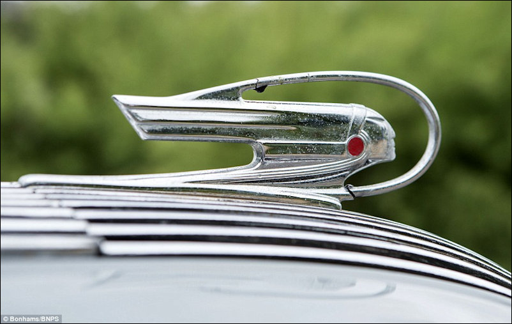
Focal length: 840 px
Could you tell me how far apart the surface at 82,233 and the surface at 122,188 really are, in mm?
76
need distance the curved chrome arc at pixel 365,78 to the chrome hood ornament at pixel 274,141
Give it in mm.
81
Can you tell me whether the chrome hood ornament at pixel 274,141 or the surface at 399,265 is closer to the camera?
surface at 399,265
So is the curved chrome arc further from the camera than 300 mm, would you say?
yes
